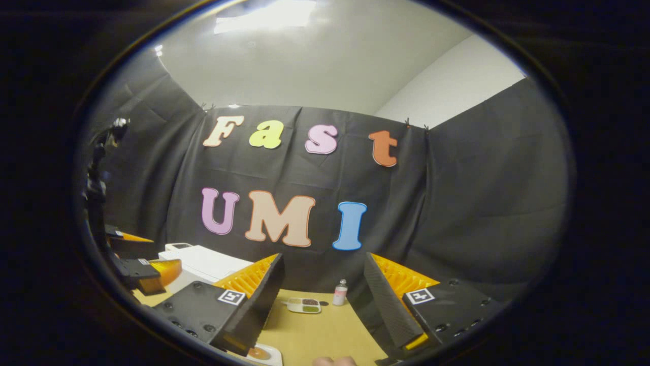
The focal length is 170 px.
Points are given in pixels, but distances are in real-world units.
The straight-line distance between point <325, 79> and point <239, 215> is 2.4m.
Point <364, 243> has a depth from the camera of 1.0m.
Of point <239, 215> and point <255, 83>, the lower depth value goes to point <239, 215>.
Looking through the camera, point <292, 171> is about 1.0m away.
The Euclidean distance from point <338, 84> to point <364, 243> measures 2.5m.
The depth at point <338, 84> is 2.1m.
